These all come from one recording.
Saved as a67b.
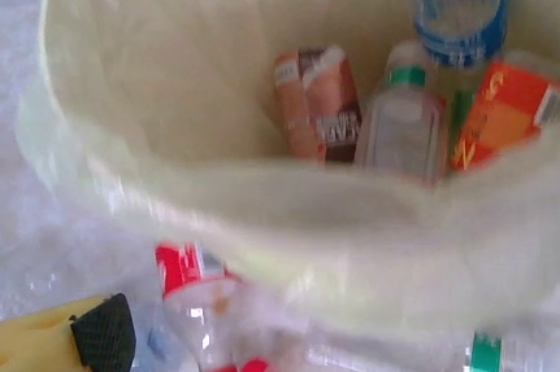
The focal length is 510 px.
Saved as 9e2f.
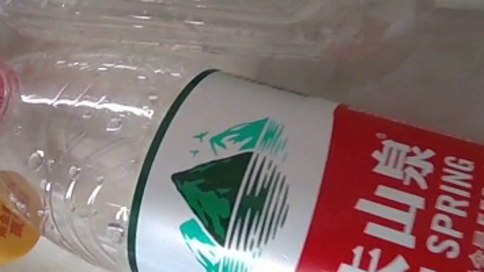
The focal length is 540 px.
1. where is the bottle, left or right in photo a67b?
right
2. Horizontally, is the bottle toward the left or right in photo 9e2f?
right
